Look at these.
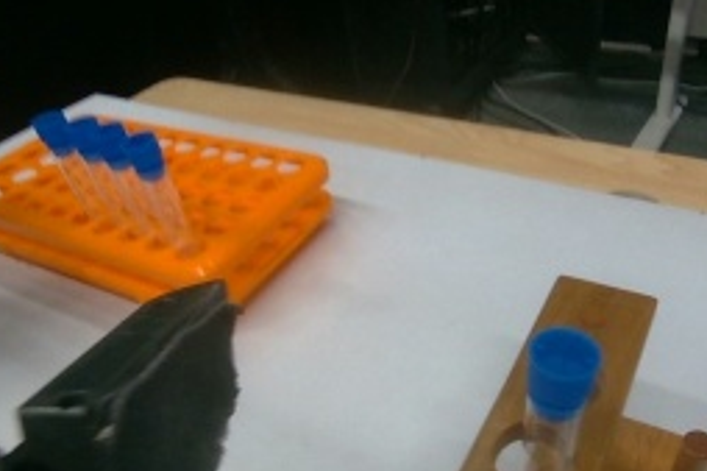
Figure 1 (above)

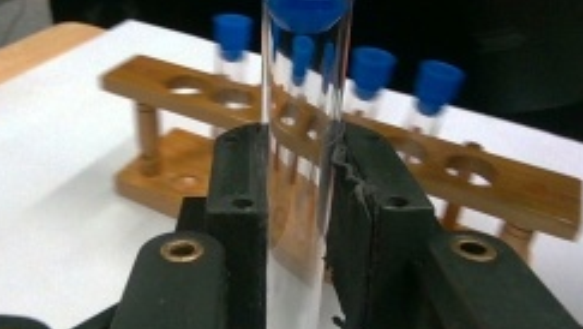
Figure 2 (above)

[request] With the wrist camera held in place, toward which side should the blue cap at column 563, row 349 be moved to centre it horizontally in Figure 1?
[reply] left
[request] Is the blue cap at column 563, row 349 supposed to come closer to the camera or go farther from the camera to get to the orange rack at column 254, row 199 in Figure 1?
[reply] farther
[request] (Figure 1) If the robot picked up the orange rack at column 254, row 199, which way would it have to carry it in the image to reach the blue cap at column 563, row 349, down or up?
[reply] down
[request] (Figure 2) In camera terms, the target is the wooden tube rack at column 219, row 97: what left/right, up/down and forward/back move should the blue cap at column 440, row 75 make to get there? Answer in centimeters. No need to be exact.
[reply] left 9; down 0; forward 6
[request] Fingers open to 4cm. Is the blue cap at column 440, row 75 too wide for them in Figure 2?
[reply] no
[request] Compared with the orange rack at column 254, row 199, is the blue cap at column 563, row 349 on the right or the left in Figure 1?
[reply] right
